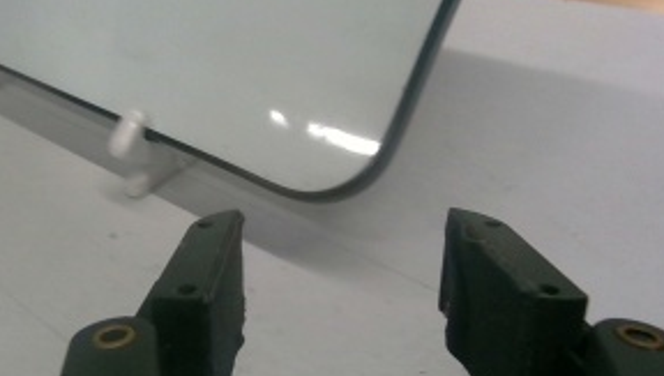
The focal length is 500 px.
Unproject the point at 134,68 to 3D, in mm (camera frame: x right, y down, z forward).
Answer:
(-91, -55, 228)

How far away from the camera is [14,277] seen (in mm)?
197

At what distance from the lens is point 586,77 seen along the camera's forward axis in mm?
307

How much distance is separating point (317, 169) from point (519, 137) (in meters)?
0.13

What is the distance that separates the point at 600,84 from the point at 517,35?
71mm

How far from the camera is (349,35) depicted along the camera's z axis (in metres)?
0.19

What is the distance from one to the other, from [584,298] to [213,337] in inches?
2.09

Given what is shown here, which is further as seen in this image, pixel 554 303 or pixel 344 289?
pixel 344 289

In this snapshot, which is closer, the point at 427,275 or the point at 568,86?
the point at 427,275

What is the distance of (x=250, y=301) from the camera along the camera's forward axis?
188mm

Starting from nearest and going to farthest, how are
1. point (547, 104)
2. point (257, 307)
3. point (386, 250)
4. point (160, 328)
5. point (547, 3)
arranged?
point (160, 328) → point (257, 307) → point (386, 250) → point (547, 104) → point (547, 3)

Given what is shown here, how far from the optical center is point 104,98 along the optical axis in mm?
231

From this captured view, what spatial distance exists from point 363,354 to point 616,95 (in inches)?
8.58

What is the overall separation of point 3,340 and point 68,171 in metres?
0.10

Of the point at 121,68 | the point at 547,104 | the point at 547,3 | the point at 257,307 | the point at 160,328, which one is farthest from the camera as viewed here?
the point at 547,3

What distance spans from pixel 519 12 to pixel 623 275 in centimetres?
24.1

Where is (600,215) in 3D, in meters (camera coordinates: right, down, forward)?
(0.114, 0.012, 0.220)

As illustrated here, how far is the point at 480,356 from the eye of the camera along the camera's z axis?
86 mm

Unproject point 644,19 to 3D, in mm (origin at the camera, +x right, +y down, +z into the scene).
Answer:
(212, -114, 363)

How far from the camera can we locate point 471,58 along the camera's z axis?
12.85 inches

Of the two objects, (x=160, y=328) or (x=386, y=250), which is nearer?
(x=160, y=328)

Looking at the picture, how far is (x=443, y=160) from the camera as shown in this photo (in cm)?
25.0

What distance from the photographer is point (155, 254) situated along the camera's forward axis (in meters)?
0.21
